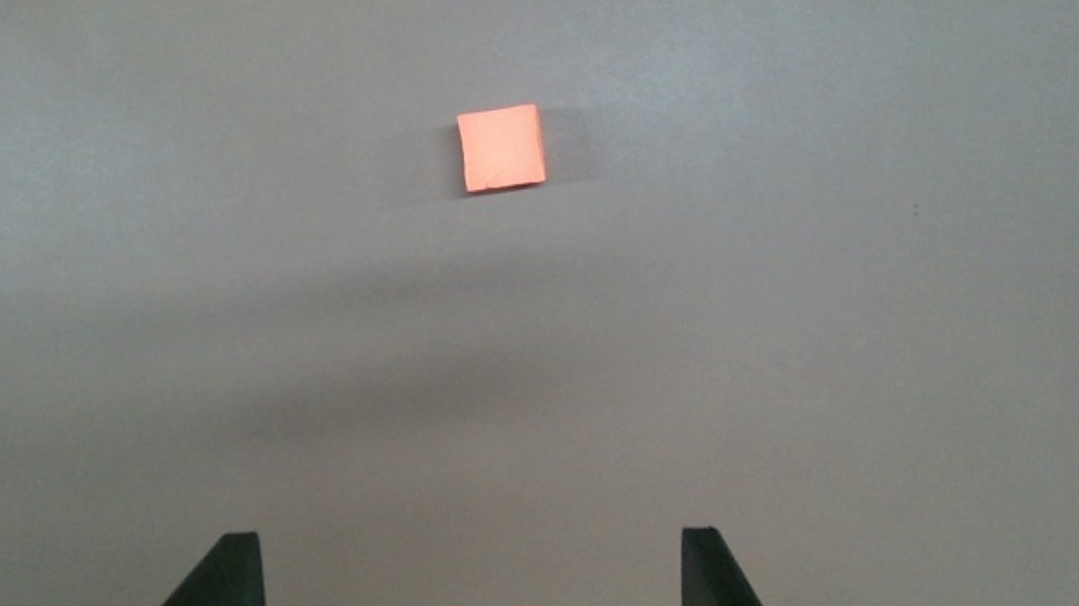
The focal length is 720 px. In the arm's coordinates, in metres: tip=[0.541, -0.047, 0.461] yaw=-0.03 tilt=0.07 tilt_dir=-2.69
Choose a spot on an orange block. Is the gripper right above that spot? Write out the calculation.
Orange block: pixel (501, 139)
Spot straight below the gripper: (536, 269)
Error right in the picture ≈ -0.024 m
Error up in the picture ≈ 0.111 m
Picture right, in the arm's axes = (cos(yaw), sin(yaw)) = (cos(-0.03), sin(-0.03)) = (1.000, -0.030)
Picture up, in the arm's axes = (-sin(yaw), cos(yaw)) = (0.030, 1.000)
Move = error right × picture right + error up × picture up = -0.024 × (1.000, -0.030) + 0.111 × (0.030, 1.000) = (-0.021, 0.112) m
New position = tip + move = (0.541, -0.047) + (-0.021, 0.112) = (0.520, 0.065) m
Length of the move = √((-0.021)² + 0.112²) = 0.114 m
Lined up (within 0.02 m)? 0.114 ≥ 0.02, so no
